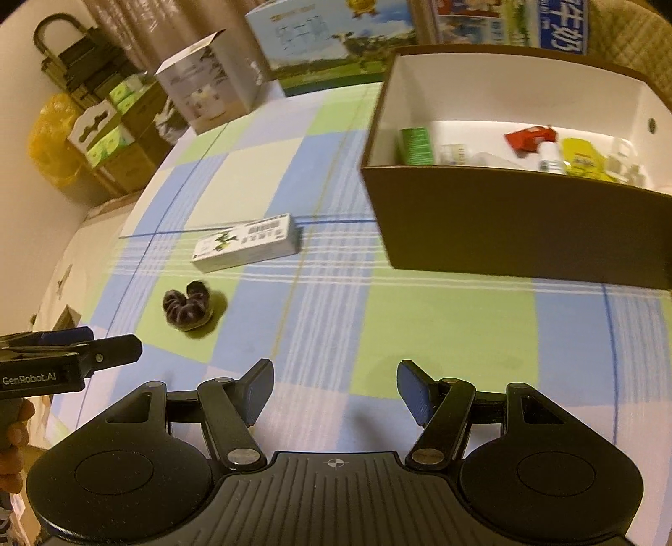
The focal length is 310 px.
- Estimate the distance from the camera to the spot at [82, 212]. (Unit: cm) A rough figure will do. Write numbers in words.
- one hundred twenty-nine centimetres
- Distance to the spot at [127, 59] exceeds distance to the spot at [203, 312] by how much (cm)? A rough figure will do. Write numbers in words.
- ninety centimetres
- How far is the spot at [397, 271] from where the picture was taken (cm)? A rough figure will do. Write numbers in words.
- twenty-eight centimetres
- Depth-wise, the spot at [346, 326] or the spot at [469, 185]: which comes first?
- the spot at [469, 185]
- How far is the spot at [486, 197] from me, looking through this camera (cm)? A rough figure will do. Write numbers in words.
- eighteen centimetres
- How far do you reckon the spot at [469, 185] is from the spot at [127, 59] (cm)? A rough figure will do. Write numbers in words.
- two hundred eighteen centimetres
